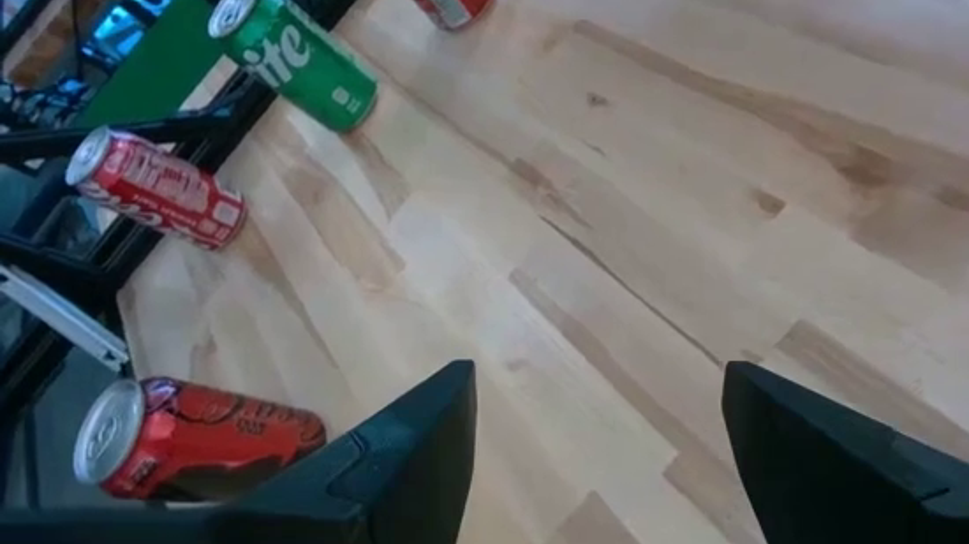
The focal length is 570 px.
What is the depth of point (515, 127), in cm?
41.2
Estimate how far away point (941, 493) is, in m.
0.06
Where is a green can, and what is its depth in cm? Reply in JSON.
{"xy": [279, 44], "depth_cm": 42.8}
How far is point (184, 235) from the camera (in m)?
0.52
